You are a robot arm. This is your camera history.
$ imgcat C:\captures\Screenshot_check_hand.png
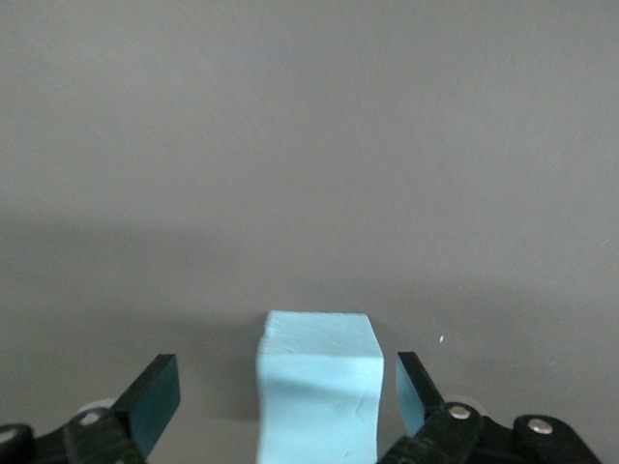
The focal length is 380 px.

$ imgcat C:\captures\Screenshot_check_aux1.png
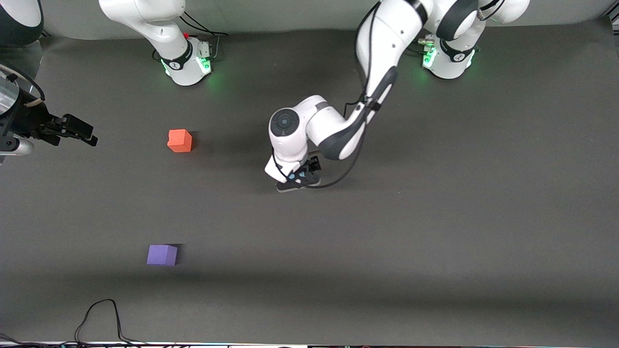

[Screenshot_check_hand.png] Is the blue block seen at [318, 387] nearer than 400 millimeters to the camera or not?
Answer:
yes
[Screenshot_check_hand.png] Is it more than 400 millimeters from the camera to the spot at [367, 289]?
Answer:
no
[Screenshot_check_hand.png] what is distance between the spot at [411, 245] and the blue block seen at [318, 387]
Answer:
98 millimeters
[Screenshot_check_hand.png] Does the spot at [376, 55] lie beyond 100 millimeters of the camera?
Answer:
yes
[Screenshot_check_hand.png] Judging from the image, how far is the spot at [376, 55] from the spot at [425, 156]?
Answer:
63 millimeters
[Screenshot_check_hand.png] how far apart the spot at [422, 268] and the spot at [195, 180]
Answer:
143 millimeters
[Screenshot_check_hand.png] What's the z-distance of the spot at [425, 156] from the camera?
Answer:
217 millimeters
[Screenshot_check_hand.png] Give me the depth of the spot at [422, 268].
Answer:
226 millimeters
